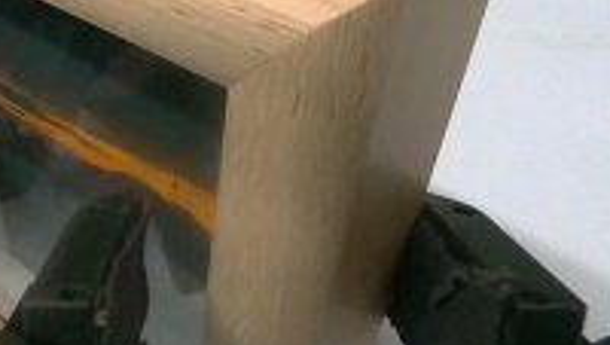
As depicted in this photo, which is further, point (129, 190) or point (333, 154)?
point (129, 190)

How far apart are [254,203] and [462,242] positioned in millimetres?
30

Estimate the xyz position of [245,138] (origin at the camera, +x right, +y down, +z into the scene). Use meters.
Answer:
(-0.006, -0.003, 0.068)

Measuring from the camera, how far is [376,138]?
0.227 feet

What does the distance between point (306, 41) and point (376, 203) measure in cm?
2.4

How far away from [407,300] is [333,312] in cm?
1.9

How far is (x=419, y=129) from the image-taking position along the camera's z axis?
0.079 meters

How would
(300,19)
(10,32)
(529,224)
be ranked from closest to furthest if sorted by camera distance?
(300,19), (10,32), (529,224)

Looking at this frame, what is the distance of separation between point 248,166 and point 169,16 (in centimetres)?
1.8

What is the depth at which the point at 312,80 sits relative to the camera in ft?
0.206

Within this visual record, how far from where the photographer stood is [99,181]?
0.385ft

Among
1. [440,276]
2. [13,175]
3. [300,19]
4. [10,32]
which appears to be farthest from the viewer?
[13,175]

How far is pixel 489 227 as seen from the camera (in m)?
0.093

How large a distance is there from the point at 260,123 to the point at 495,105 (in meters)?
0.167

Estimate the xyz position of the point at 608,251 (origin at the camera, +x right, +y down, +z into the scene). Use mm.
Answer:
(77, 21, 183)

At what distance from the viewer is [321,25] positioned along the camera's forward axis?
0.061m

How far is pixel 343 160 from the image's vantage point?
0.221ft

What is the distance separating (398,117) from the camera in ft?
0.236

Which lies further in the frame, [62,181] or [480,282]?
[62,181]

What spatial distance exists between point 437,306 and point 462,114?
0.140m

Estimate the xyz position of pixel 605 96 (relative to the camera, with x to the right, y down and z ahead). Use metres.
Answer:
(0.090, -0.023, 0.219)

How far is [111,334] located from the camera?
0.071 m

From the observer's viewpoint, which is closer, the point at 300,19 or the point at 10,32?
the point at 300,19
